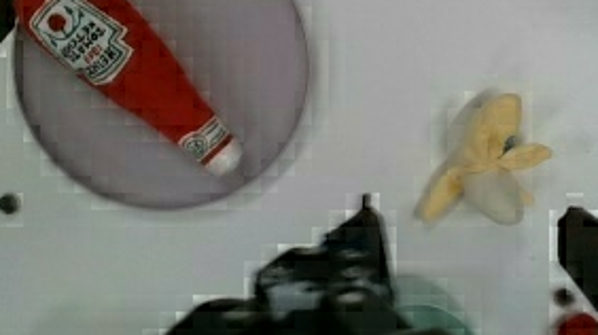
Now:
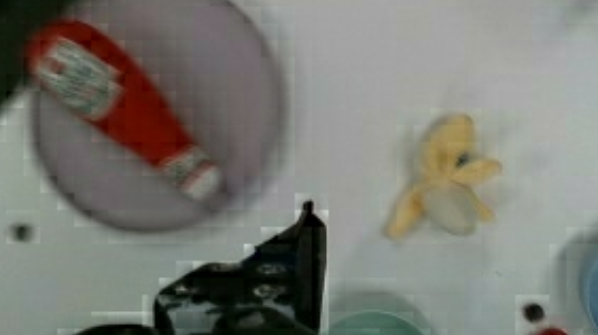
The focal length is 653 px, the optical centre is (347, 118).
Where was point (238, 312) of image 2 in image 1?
on the gripper
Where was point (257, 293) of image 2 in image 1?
on the gripper
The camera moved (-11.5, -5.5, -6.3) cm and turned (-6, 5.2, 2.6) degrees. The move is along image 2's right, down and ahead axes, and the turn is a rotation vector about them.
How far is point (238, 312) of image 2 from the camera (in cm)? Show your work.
Same point in image 1: it moves with the camera, so can't triangulate
Estimated depth ≈ 10.1 cm
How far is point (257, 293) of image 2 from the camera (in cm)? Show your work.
Same point in image 1: it moves with the camera, so can't triangulate
Estimated depth ≈ 11.5 cm
